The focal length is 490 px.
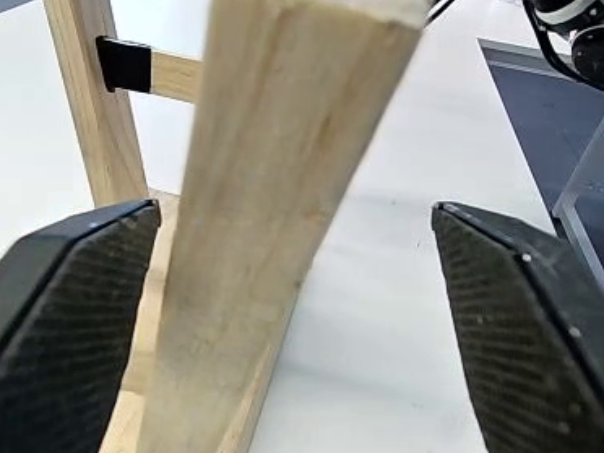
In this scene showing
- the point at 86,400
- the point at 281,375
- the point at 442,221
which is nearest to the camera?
the point at 86,400

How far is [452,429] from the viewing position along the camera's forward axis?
0.919ft

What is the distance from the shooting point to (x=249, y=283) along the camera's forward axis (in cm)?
9.3

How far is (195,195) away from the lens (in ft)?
0.271

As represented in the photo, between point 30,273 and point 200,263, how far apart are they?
33 mm

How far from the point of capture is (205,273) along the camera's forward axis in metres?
0.093

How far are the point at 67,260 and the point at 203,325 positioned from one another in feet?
0.133

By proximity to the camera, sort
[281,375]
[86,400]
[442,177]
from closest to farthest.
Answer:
[86,400]
[281,375]
[442,177]

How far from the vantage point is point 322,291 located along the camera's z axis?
1.134 ft

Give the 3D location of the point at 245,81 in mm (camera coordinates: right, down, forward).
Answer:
(-8, -20, 68)

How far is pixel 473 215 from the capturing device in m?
0.087

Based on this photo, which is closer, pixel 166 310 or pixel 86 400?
pixel 86 400

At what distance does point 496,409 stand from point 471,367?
0.044 feet

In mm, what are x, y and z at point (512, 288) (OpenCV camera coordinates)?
(29, 8, 68)

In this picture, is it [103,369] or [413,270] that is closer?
[103,369]

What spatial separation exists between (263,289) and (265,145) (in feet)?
0.102

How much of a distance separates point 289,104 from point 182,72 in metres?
0.140

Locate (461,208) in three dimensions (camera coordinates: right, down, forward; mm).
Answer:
(30, -3, 91)

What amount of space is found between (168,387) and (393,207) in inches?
13.48

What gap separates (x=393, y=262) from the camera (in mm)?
379

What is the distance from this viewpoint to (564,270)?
66 millimetres

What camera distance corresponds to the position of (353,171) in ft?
0.246

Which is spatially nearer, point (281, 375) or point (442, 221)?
point (442, 221)
